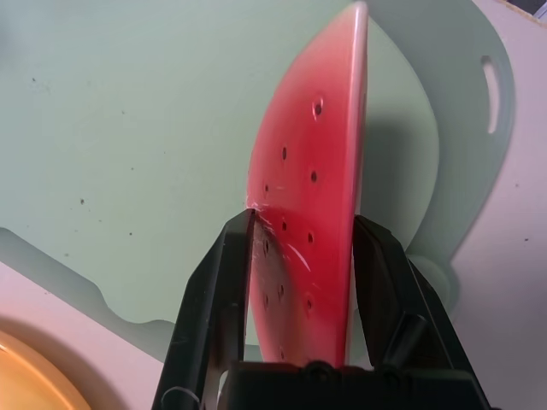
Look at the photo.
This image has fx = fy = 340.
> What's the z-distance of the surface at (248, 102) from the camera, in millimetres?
Measured from the camera, the surface at (248, 102) is 149 mm away.
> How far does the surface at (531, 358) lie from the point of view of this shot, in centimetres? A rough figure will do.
The surface at (531, 358) has a depth from the camera of 15 cm.
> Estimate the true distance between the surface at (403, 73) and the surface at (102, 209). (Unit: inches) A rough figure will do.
The surface at (403, 73) and the surface at (102, 209) are 6 in apart.
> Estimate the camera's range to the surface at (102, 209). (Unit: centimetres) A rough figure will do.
From where the picture was taken, the surface at (102, 209) is about 18 cm away.
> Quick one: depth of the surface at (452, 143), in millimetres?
Looking through the camera, the surface at (452, 143) is about 137 mm away.
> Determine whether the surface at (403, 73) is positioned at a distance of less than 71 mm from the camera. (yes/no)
no
